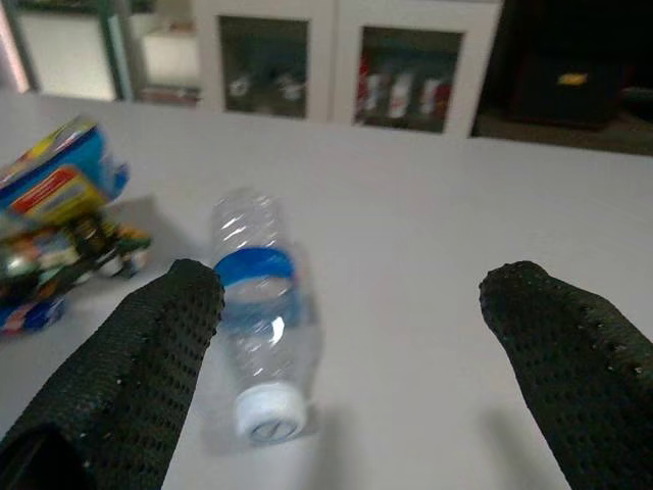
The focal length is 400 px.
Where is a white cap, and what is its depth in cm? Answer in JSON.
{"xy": [270, 408], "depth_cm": 16.9}
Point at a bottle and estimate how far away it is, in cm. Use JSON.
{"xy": [268, 336], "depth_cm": 20.9}
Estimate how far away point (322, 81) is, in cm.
95.8
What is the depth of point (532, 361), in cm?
8.4
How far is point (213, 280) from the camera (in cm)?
9.6
